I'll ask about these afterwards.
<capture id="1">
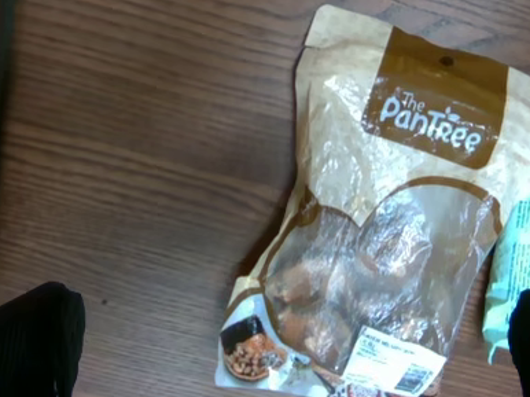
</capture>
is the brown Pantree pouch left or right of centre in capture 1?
right
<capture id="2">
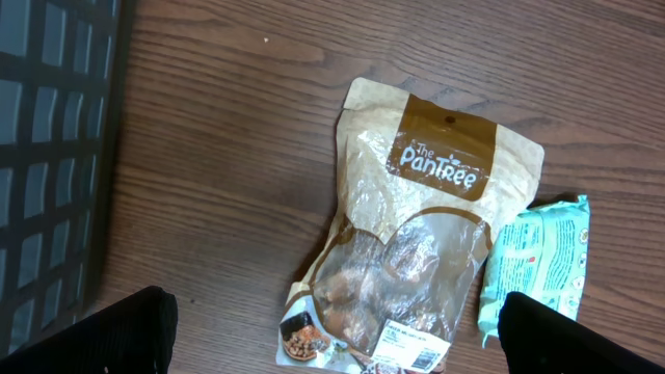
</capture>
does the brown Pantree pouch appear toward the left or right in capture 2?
right
